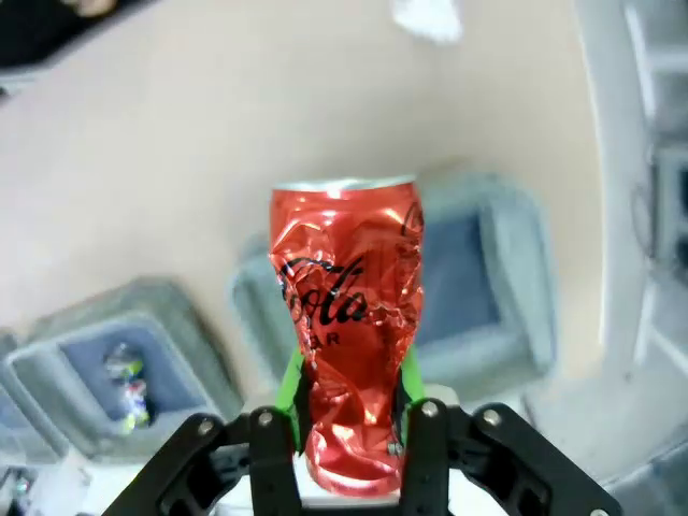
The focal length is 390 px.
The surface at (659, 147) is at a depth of 107 centimetres.
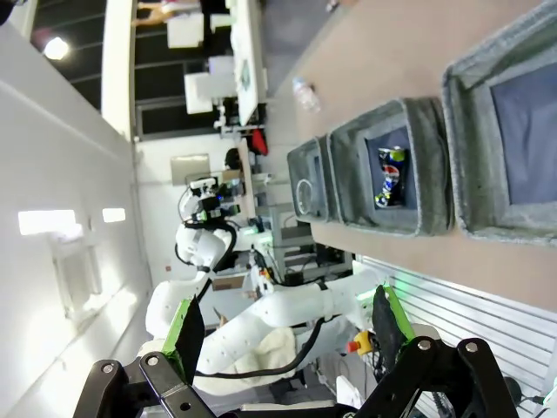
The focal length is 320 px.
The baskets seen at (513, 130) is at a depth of 31 centimetres.
